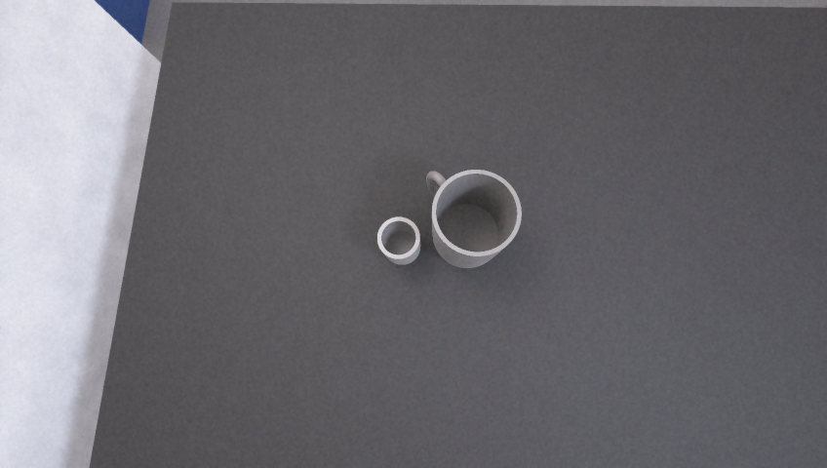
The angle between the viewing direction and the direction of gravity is 11°.
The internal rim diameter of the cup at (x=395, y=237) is 4.1 cm.
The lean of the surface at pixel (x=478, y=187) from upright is 0°.
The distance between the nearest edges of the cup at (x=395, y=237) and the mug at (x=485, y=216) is 1.5 cm.
